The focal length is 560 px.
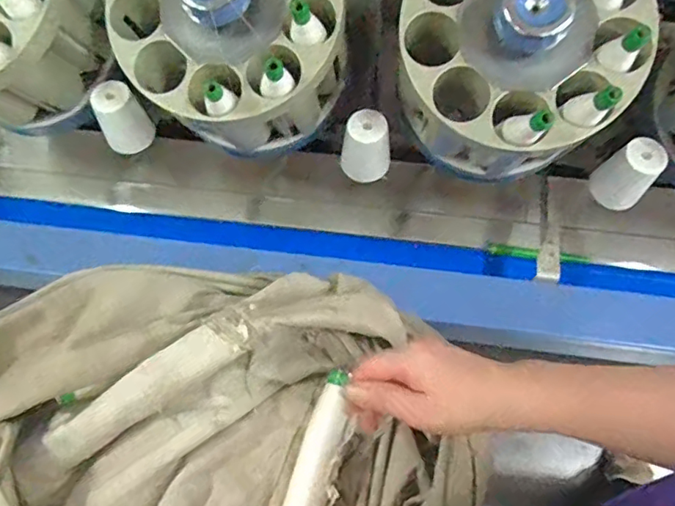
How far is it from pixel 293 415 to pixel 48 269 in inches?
33.25

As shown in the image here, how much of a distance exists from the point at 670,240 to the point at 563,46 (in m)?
0.881

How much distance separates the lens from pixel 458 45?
552 millimetres

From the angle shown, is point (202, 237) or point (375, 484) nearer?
point (375, 484)

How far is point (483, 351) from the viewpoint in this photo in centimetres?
114.4

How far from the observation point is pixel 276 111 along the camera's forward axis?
0.632 meters

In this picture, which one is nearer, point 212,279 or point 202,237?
point 212,279

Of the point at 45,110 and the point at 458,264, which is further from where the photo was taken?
the point at 458,264

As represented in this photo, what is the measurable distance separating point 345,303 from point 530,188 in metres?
0.780

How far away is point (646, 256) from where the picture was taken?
1.219 meters

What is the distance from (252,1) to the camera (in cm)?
55.7

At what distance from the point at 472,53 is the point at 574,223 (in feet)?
2.443

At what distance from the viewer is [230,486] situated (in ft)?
1.669

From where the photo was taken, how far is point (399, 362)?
0.396 meters

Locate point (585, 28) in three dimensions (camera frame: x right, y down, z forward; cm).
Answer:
(23.2, -21.0, 52.2)

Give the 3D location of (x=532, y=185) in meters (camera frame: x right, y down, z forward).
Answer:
(0.400, -0.138, 1.146)

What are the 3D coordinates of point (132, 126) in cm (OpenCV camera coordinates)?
(-25.2, -15.6, 68.7)

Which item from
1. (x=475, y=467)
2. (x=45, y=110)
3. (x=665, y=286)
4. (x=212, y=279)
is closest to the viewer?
(x=475, y=467)

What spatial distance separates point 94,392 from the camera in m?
0.500

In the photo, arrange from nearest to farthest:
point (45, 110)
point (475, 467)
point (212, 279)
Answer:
1. point (475, 467)
2. point (212, 279)
3. point (45, 110)

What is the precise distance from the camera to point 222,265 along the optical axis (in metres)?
1.162

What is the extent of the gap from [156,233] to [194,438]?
0.756m

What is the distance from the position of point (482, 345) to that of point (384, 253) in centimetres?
28.4
